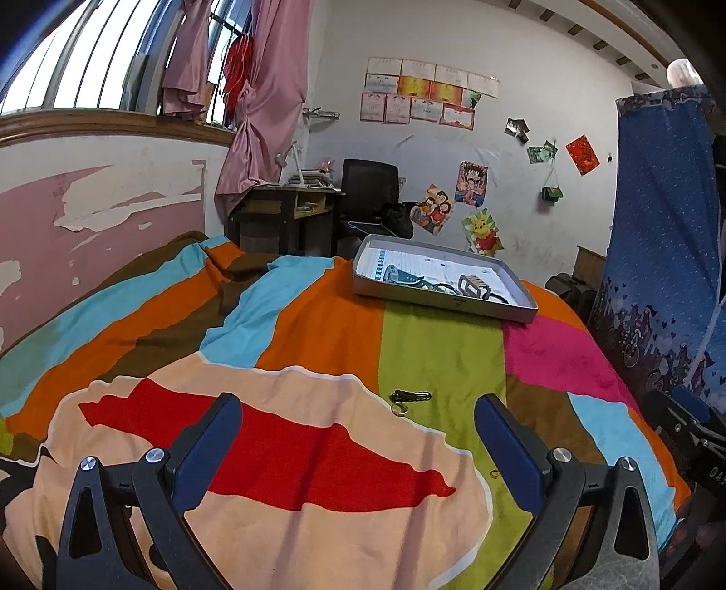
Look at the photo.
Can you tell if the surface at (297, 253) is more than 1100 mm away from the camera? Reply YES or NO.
YES

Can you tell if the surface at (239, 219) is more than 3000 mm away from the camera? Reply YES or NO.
NO

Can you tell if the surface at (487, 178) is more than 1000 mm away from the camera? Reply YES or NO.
YES

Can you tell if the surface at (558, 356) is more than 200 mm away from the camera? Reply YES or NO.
YES

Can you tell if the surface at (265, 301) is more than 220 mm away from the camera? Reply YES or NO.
YES

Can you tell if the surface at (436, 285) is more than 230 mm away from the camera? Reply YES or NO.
YES

